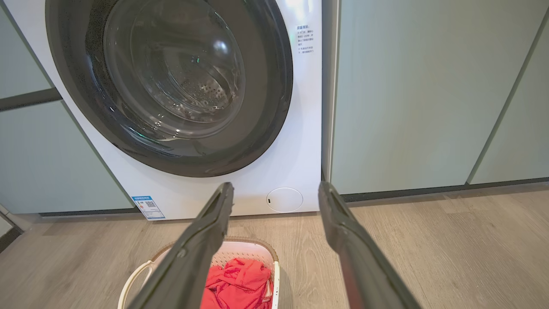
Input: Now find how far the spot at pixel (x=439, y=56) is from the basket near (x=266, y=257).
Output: The distance is about 572 millimeters.
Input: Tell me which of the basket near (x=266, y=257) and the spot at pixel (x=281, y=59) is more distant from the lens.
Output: My answer is the basket near (x=266, y=257).
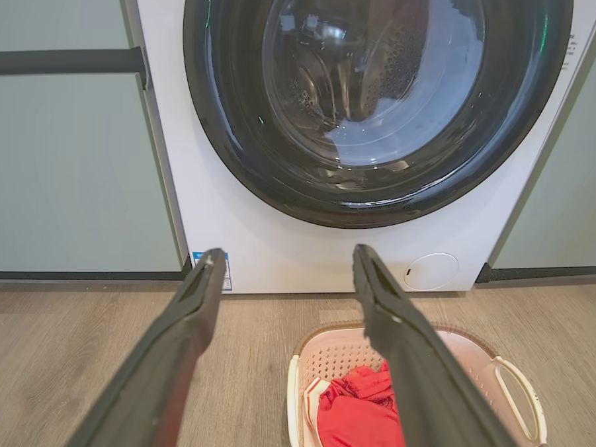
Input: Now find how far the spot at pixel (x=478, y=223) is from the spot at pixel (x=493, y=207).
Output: The distance is about 37 millimeters.
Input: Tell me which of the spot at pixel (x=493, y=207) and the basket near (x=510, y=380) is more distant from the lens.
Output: My answer is the spot at pixel (x=493, y=207).
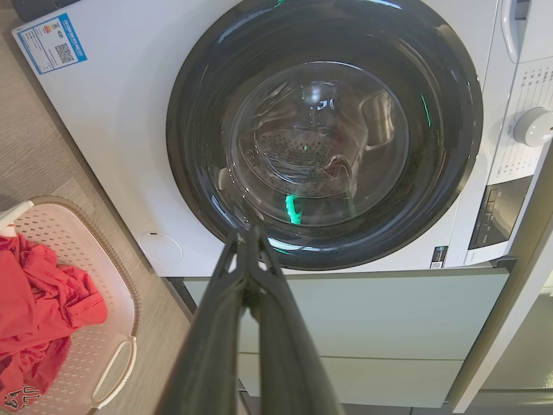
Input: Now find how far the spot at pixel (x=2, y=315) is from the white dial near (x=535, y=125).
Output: The distance is about 795 millimeters.
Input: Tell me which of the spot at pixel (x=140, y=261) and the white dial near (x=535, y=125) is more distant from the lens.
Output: My answer is the spot at pixel (x=140, y=261).
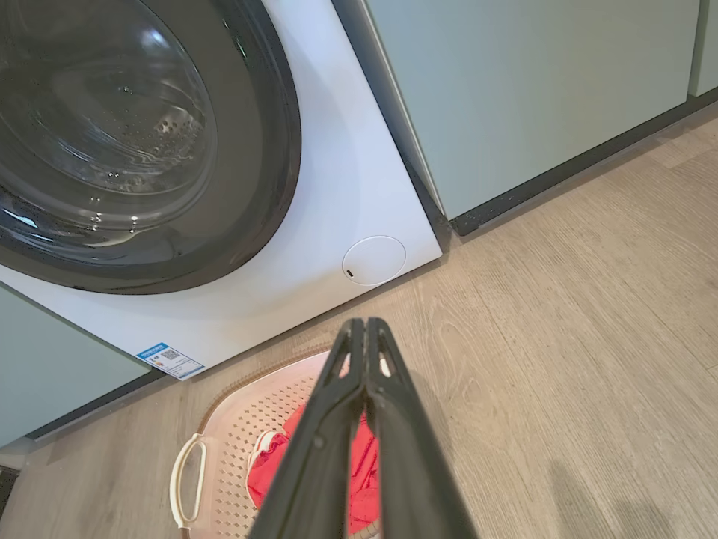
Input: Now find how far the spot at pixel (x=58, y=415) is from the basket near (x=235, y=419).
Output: The distance is about 570 millimeters.
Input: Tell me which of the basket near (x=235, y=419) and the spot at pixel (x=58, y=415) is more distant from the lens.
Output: My answer is the spot at pixel (x=58, y=415).
